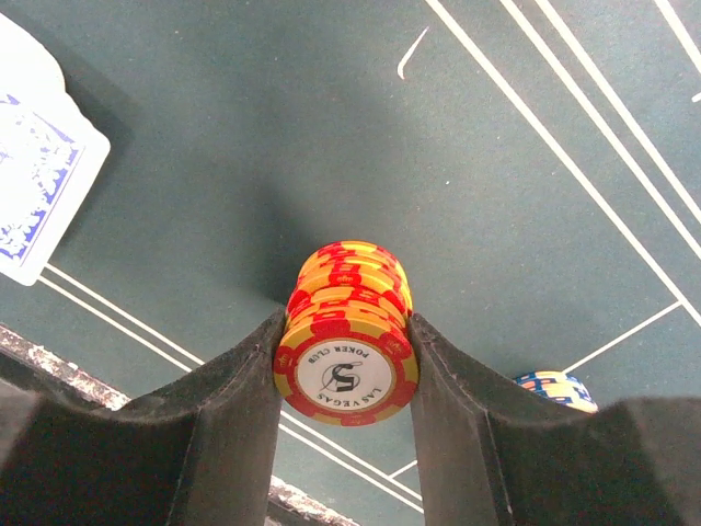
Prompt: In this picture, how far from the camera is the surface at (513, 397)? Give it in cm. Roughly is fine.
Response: Maybe 8 centimeters.

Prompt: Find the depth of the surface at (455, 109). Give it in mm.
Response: 124 millimeters or so.

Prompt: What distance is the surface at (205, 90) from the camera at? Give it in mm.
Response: Estimated at 123 millimeters.

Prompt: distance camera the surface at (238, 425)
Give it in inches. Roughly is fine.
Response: It's roughly 3 inches from the lens.

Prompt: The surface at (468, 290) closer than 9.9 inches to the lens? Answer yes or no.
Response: Yes.

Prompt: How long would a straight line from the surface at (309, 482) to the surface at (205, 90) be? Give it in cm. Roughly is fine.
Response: roughly 19 centimeters

